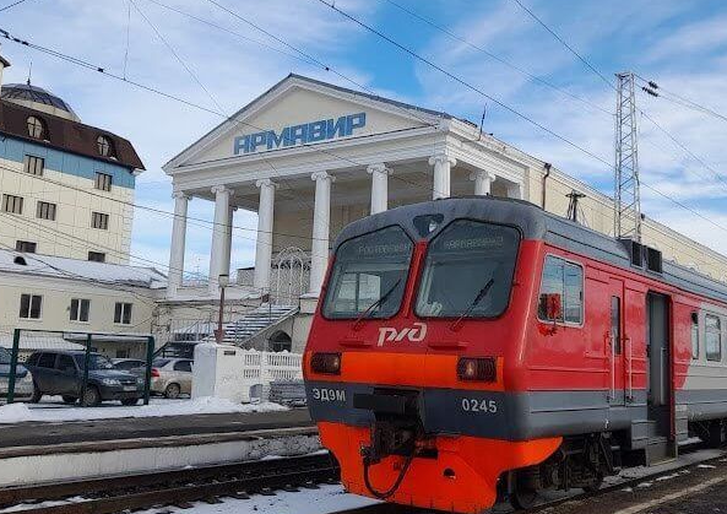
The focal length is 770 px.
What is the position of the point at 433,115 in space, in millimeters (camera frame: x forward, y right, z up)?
(33345, 3045, 6144)

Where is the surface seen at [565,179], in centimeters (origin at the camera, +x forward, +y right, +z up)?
(4081, 1082, 413)

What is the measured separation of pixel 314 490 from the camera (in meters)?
9.59

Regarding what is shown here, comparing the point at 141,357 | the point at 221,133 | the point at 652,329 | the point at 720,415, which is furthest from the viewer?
the point at 221,133

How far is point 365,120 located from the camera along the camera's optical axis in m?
35.9

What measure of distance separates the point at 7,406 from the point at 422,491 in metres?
13.6

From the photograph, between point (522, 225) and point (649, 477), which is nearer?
point (522, 225)

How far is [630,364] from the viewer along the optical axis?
9.11m

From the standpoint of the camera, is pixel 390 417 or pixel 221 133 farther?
pixel 221 133

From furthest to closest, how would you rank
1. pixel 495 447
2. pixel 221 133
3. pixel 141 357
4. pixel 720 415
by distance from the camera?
pixel 221 133 > pixel 141 357 > pixel 720 415 > pixel 495 447

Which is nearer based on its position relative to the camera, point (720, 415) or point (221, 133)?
point (720, 415)

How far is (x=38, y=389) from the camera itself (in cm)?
2174

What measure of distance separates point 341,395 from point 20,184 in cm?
4859

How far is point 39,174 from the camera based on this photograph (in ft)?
170

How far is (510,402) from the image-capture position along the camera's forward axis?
22.4 ft

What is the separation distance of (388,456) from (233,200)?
3906cm

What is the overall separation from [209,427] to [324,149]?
878 inches

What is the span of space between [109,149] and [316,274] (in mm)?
28875

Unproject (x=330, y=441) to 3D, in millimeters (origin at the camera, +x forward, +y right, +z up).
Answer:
(8313, -356, -1982)

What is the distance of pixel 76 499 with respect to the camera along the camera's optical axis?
869 centimetres

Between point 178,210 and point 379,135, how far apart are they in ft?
46.9

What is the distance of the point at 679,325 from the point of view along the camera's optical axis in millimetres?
10700

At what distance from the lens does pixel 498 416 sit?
22.6 ft
